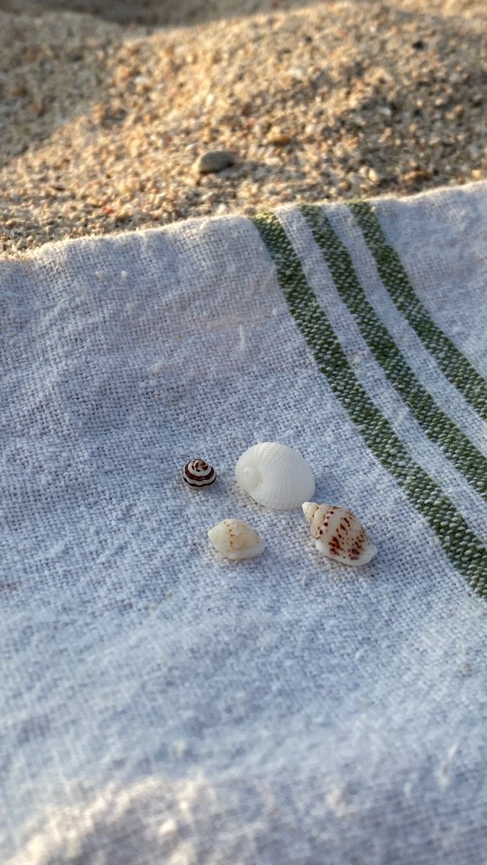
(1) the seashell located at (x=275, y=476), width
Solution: approx. 1.2 cm
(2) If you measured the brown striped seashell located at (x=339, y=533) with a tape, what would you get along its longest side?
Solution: approx. 1.6 cm
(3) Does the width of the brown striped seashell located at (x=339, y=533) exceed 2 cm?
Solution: no
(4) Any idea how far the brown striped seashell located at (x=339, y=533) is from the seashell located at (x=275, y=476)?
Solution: approx. 1.8 cm
